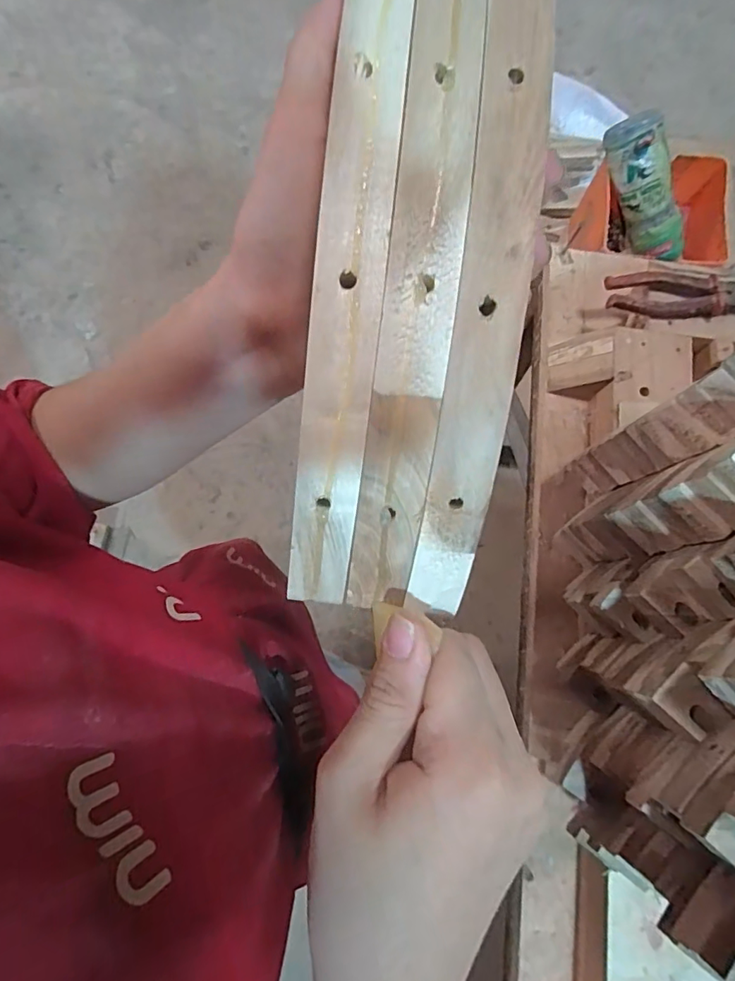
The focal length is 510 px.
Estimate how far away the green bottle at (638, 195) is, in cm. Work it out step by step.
Endpoints: (638, 114), (668, 261)
Real size ≈ 18.4 cm
Size in pixels = √((668 − 638)² + (261 − 114)²) = 150 px
Depth = focal length × real size ÷ size in pixels = 510 × 18.4 ÷ 150 = 62.6 cm
